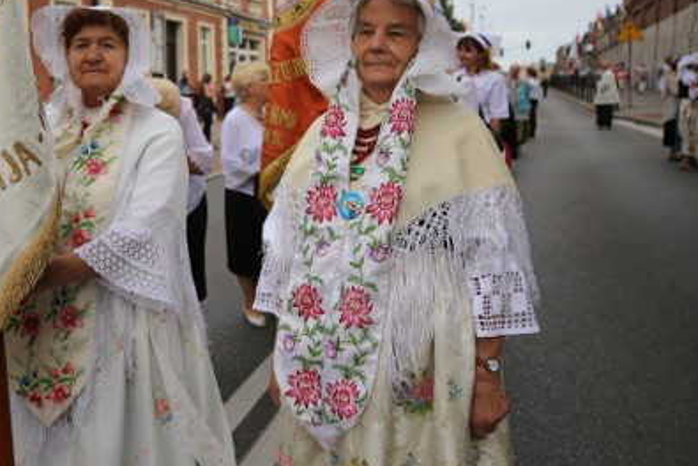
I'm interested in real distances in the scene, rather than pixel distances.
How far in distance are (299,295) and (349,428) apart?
372mm

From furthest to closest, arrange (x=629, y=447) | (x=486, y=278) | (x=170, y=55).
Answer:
1. (x=170, y=55)
2. (x=629, y=447)
3. (x=486, y=278)

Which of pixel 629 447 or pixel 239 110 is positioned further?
pixel 239 110

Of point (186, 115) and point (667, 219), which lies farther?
point (667, 219)

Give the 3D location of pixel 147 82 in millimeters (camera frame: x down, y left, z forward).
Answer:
(-512, 686, 2558)

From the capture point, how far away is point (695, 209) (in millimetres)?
10546

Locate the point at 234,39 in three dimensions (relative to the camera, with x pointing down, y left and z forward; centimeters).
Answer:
(-569, 339, 2237)

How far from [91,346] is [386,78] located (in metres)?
1.22

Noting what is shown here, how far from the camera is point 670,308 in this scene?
632 cm

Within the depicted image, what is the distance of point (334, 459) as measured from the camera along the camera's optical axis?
2.28m

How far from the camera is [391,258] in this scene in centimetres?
221

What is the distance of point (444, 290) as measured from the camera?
222 cm

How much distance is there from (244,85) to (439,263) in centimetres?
363

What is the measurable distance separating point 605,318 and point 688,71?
10.1 meters

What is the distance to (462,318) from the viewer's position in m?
2.22

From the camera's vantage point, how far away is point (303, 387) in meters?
2.22

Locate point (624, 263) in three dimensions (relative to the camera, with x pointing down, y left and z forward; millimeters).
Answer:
(246, -2445, 7675)

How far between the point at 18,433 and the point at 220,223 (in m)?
7.54

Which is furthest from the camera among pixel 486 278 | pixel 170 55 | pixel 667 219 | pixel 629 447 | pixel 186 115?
pixel 170 55

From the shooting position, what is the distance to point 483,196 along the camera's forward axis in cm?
219

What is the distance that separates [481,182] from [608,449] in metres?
2.31

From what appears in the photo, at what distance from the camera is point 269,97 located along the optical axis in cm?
405
